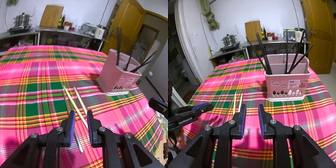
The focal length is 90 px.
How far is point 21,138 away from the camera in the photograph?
116 mm

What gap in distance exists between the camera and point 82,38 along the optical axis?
1.452 meters

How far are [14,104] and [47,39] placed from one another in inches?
55.48

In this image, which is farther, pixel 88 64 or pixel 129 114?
pixel 88 64

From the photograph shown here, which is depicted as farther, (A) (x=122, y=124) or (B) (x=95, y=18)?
(B) (x=95, y=18)

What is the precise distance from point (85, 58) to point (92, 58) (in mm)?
55

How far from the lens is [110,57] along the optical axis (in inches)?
10.73

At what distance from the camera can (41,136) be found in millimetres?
62

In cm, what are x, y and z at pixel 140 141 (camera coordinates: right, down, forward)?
(19.5, 18.7, 18.8)

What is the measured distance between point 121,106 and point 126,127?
81 mm

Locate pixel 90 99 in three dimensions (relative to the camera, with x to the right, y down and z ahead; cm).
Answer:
(1.9, 4.8, 26.1)

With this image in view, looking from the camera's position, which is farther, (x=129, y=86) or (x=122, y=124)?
(x=129, y=86)

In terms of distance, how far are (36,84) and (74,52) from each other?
359 millimetres

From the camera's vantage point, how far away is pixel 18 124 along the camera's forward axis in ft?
0.444

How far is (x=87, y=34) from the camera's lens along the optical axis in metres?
1.259

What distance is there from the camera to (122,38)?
145.6 centimetres

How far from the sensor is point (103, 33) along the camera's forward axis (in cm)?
119.6

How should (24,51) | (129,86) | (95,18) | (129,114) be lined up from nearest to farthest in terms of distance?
(129,114) < (129,86) < (24,51) < (95,18)

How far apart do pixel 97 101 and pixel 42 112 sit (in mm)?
166

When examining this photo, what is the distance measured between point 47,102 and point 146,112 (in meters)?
0.413

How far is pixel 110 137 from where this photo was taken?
62 mm

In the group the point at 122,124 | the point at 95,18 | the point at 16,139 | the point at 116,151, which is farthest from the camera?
the point at 95,18

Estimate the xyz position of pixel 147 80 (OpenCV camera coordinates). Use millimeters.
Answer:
(916, -66, 965)
